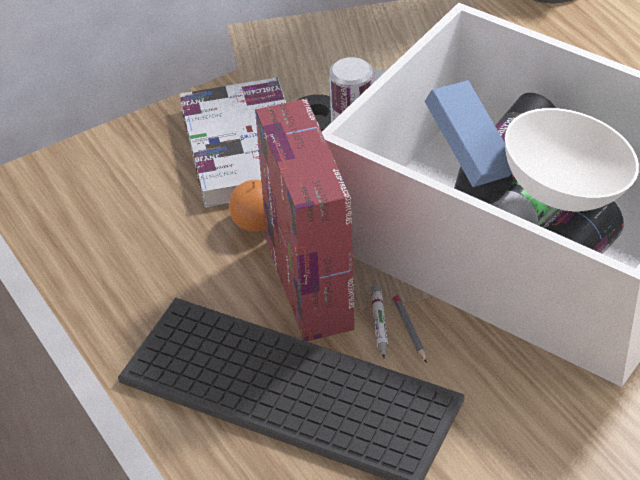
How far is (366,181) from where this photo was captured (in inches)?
64.44

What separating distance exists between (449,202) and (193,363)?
33.3cm

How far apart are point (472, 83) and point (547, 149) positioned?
20.9 cm

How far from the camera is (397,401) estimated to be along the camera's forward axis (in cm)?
156.4

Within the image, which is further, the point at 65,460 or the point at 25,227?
the point at 25,227

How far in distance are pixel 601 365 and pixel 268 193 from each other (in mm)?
417

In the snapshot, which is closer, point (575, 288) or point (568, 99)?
point (575, 288)

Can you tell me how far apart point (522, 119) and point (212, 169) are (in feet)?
1.310

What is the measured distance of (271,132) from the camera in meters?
1.587

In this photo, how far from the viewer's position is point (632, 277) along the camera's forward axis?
147.2 cm

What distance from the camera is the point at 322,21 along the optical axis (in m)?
2.073

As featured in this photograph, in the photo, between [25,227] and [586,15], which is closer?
[25,227]

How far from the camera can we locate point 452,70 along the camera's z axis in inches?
72.71

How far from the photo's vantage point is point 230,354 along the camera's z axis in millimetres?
1619

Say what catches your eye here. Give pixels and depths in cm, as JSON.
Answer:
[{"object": "book", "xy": [226, 134], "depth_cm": 186.4}, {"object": "box", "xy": [306, 219], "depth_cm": 151.5}]

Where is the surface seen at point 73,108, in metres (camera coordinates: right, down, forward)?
(-0.357, -0.191, 2.114)

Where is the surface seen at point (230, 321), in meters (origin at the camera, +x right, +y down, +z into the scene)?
(-0.101, 0.092, 1.653)

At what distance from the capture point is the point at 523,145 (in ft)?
5.496
